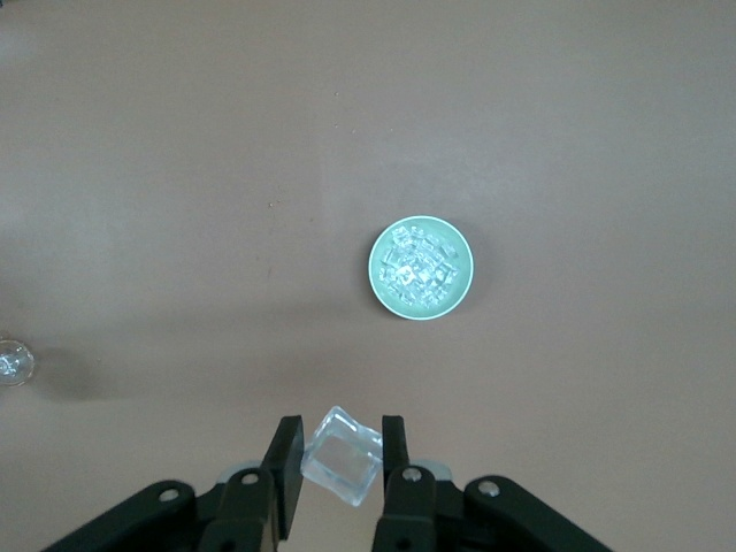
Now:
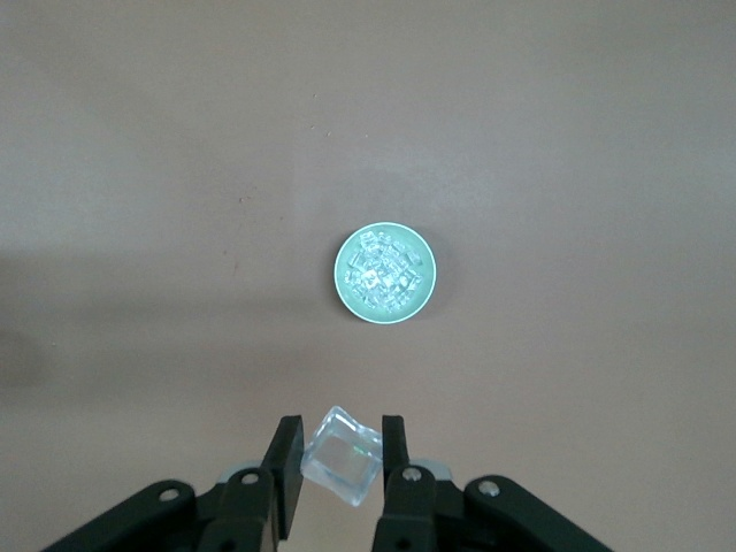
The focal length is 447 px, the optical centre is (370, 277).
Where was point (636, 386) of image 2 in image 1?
[693, 371]
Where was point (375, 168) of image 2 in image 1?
[403, 162]
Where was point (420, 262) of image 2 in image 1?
[455, 255]
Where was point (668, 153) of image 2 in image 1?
[713, 121]
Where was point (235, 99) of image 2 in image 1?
[257, 104]
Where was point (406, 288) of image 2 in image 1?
[443, 281]
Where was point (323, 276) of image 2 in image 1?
[357, 275]
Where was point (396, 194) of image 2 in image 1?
[426, 187]
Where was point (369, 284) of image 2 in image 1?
[405, 280]
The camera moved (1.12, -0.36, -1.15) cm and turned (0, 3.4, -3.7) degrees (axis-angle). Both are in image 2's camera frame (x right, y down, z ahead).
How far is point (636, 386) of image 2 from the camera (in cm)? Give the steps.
Match in image 1: (693, 371)
Lens distortion: small
Without the rotation = (693, 371) rotated by (0, -3.4, 3.7) degrees = (648, 386)
Parallax in x = 648 - 636 = 12 px
Pixels from centre = 648 - 370 = 278 px
Depth = (focal length * move right - pixels from centre * move ahead) / parallax = (447 * 1.12 - 278 * (-1.15)) / 12 = (500.64 - (-319.7)) / 12 = 820.34 / 12 = 68.4 cm
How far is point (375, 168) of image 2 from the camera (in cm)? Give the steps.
Match in image 1: (403, 162)
Lens distortion: small
Without the rotation = (403, 162) rotated by (0, -3.4, 3.7) degrees = (384, 164)
Parallax in x = 384 - 375 = 9 px, too small to triangulate
Depth ~ 62.3 cm
